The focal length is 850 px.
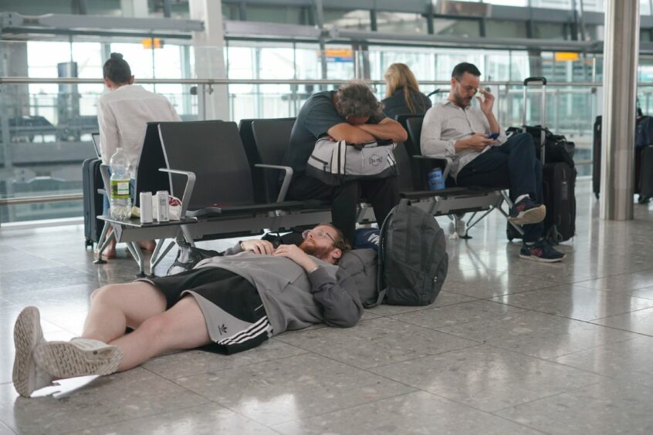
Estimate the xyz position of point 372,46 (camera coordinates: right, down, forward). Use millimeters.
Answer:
(719, -2678, 13391)

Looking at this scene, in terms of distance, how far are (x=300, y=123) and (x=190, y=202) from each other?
0.79 m

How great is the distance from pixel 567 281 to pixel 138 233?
229 centimetres

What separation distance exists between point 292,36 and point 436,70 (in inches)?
85.0

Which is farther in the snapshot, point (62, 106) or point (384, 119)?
point (62, 106)

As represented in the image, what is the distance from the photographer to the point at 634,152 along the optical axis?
23.9ft

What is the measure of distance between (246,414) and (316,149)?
2.52 meters

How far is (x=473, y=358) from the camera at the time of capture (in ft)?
10.3

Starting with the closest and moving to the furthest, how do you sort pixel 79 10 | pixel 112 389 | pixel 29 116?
1. pixel 112 389
2. pixel 29 116
3. pixel 79 10

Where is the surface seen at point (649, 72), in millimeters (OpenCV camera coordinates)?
(5544, -2484, 14672)

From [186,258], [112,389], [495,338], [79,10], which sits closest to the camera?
[112,389]

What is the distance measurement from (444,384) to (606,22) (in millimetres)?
5227

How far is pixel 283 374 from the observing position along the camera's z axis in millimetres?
2961

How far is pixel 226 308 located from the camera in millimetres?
3156

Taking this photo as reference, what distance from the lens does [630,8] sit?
23.1 ft

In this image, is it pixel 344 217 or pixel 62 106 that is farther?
pixel 62 106

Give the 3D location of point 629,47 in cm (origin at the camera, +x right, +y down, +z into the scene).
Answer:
(253, -142, 713)

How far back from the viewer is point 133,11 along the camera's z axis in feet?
37.2

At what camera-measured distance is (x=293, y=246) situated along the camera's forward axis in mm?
3527

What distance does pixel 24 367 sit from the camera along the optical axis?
267 centimetres

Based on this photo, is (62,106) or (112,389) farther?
(62,106)

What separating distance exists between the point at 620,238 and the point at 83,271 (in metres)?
3.67

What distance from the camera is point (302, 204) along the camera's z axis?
192 inches
